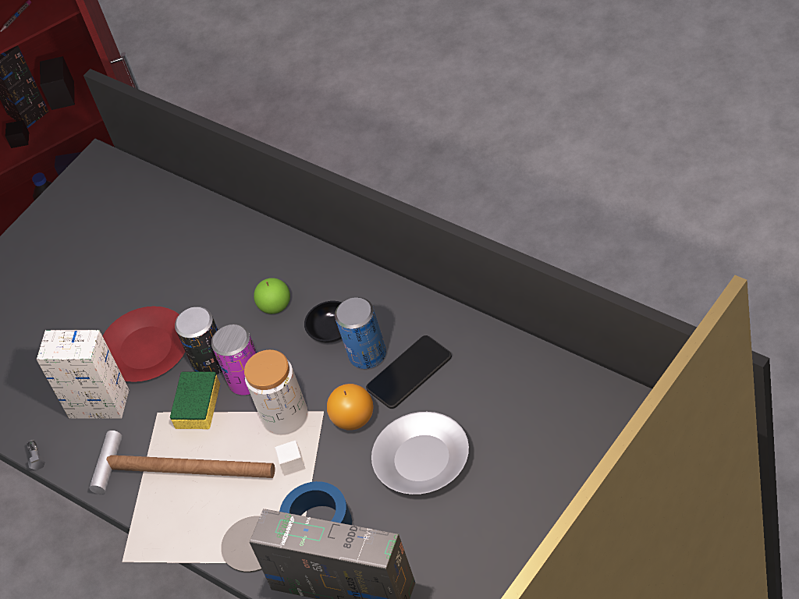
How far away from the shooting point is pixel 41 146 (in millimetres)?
4359

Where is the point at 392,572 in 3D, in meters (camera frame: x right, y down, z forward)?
(-0.010, 0.409, 2.859)

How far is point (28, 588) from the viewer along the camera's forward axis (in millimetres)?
3996

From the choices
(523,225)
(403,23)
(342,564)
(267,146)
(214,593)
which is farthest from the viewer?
(403,23)

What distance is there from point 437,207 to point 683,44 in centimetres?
74.7

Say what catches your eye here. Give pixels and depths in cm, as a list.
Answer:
- plate (420, 452): 311.9 cm
- can (198, 338): 321.4 cm

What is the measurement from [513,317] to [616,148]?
124.7 cm

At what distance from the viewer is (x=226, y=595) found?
3897mm

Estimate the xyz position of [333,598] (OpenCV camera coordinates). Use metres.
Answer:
(-0.102, 0.464, 2.965)

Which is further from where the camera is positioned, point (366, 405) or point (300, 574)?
point (366, 405)

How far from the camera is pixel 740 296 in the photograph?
2748mm

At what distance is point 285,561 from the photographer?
291.3cm

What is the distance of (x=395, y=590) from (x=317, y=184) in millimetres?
833

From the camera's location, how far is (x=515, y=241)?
4.342 metres

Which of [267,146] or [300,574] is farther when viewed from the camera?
[267,146]

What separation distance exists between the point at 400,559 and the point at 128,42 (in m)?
2.476

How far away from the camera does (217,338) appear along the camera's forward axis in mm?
3193

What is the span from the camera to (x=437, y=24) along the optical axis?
4.833 metres
